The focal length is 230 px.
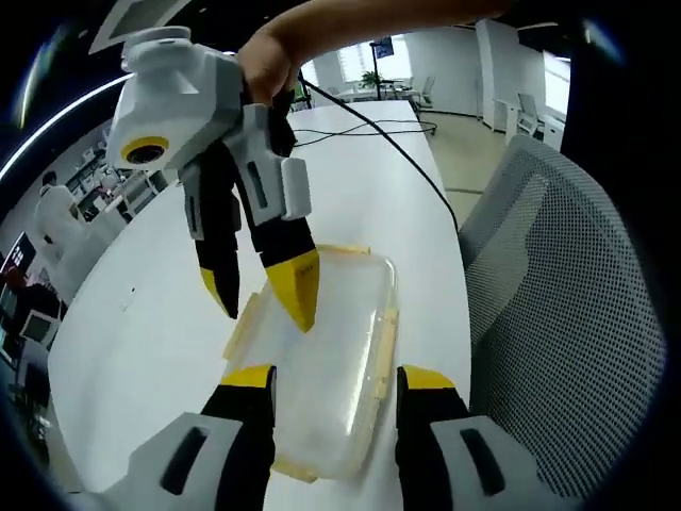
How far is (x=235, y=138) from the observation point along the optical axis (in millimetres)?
96

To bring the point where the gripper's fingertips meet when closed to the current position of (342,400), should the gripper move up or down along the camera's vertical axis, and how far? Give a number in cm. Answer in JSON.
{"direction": "down", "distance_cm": 6.9}

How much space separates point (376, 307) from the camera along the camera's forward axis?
0.754 feet

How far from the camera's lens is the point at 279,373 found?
0.638 ft

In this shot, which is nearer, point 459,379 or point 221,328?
point 459,379

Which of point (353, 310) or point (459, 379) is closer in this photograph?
point (459, 379)

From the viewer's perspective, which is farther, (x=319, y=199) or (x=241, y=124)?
(x=319, y=199)

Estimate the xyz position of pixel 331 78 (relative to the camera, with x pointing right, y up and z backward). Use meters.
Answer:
(-0.125, 4.074, -3.738)

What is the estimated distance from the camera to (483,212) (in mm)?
237

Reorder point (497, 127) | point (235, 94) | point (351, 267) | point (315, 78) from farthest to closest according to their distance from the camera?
point (315, 78) → point (497, 127) → point (351, 267) → point (235, 94)

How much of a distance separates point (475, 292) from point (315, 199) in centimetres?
30.9

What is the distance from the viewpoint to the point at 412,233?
29.8cm

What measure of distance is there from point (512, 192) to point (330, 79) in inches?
211.23

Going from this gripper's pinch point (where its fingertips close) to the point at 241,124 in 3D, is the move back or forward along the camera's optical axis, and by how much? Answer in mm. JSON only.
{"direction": "back", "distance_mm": 33}

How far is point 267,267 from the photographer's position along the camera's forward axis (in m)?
0.115

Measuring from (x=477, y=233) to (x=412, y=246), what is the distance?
0.094 meters

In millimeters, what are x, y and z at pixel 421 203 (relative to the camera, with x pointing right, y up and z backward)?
(140, 97, -344)

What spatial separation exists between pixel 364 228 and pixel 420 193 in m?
0.138

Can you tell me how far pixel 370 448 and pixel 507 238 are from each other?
0.260m

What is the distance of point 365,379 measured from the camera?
18.0 cm

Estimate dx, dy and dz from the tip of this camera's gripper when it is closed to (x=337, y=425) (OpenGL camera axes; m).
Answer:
(0.003, -0.086, -0.029)

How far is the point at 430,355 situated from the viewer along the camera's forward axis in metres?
0.183

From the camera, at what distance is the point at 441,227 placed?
11.76 inches

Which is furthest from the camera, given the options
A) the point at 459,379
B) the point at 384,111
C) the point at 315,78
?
the point at 315,78

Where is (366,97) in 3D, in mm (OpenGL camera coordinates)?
(379, 2128, -2312)

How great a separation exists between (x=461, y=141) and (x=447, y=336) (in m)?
3.895

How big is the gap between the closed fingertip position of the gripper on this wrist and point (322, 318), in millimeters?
108
